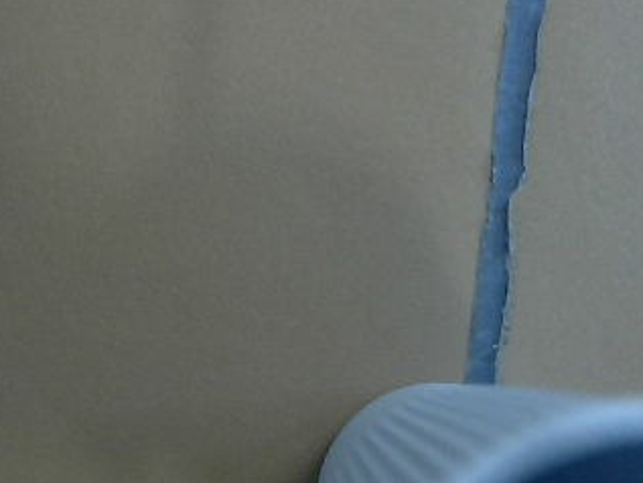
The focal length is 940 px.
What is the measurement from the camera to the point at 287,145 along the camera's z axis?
0.223m

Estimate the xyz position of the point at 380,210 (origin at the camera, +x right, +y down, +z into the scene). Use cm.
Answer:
(1.4, -0.8, 22.7)

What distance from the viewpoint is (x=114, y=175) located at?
217 millimetres

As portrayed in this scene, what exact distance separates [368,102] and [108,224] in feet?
0.223

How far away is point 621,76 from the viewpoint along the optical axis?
23.7 cm

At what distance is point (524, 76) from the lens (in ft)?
0.764

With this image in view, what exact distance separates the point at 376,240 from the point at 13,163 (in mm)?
86

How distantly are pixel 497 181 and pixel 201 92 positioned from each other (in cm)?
7.5

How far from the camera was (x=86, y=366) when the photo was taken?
0.216m

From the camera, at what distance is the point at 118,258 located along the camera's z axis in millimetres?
217

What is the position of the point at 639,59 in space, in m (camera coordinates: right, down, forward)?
(0.080, -0.046, 0.238)

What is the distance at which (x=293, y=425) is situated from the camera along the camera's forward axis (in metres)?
0.224

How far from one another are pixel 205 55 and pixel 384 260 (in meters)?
0.065

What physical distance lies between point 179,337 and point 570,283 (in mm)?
96

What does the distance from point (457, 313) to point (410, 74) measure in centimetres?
5.9

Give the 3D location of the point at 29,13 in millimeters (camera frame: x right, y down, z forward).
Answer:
(-67, -53, 214)

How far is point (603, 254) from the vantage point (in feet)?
0.775

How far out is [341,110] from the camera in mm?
225
